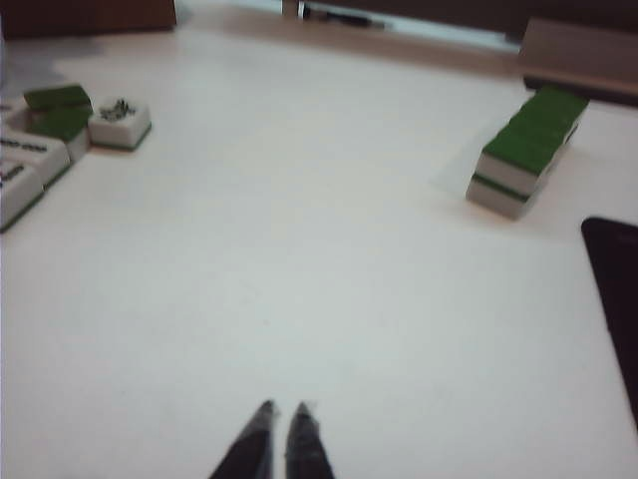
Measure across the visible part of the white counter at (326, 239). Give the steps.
Real size ~ 38.3 cm
Edges: (6, 239), (580, 239)
Size in the image = 580 - 6 = 574 px
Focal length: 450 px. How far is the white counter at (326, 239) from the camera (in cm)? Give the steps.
Distance from the camera = focal length * real size / size in the image = 450 * 38.3 / 574 = 30.0 cm
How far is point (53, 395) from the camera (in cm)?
20.5
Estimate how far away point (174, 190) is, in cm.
32.7
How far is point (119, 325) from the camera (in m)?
0.24
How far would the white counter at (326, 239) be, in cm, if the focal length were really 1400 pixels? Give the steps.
Distance from the camera = focal length * real size / size in the image = 1400 * 38.3 / 574 = 93.4 cm
